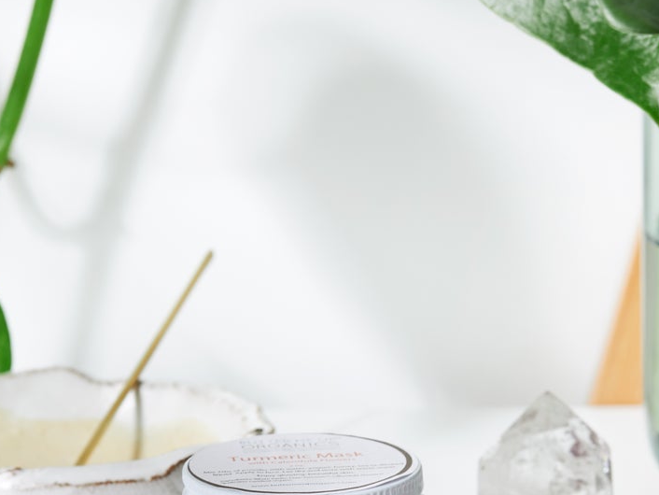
Query: Could you tell me how far apart the surface at 327,234 and the white ceramic bowl seen at 51,491 really are? No need to be exact.
Result: about 20 centimetres
Query: For this photo, is the surface at 105,271 or the wooden stick in bowl seen at 140,366 closer to the camera?
Result: the wooden stick in bowl seen at 140,366
Query: Between the white metal lid and the surface at 282,158, which is at greater depth?
Result: the surface at 282,158
Query: How far is the surface at 426,266 from where the picture was taken? No need to be exact.
Result: about 94 centimetres
Query: the surface at 327,234 vs the white ceramic bowl seen at 51,491, which is further away
Result: the surface at 327,234
